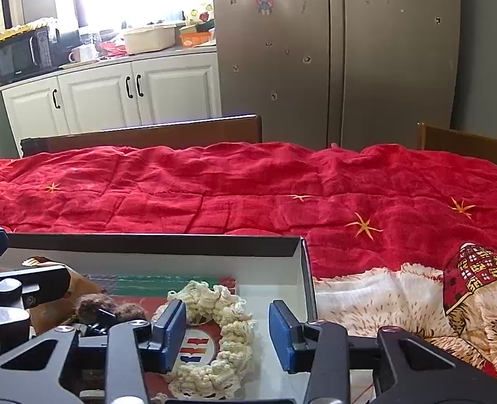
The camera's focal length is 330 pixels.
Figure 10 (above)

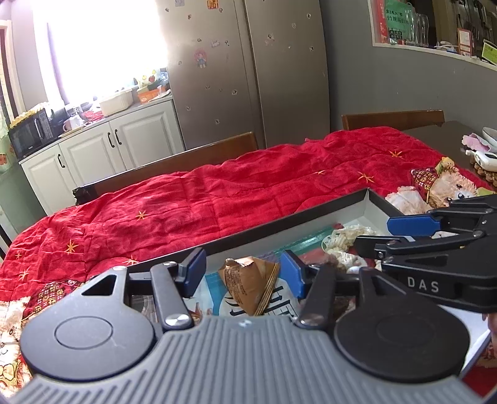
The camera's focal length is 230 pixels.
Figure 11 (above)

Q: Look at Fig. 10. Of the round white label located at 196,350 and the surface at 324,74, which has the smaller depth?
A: The round white label located at 196,350.
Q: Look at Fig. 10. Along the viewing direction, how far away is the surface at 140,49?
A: ~152.6 cm.
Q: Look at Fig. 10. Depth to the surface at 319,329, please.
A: ~9.3 cm.
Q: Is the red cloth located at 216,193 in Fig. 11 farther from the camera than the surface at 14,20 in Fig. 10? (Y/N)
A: N.
